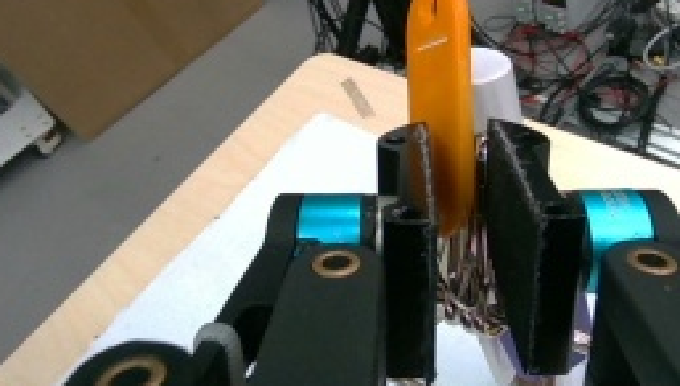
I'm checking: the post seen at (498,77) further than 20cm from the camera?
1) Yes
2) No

2

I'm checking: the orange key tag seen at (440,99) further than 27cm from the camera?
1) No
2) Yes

1

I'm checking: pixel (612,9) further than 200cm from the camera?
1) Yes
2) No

2

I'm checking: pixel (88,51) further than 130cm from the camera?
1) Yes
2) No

1

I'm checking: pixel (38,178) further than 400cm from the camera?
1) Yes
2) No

2

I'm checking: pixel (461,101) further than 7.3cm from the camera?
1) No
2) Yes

2

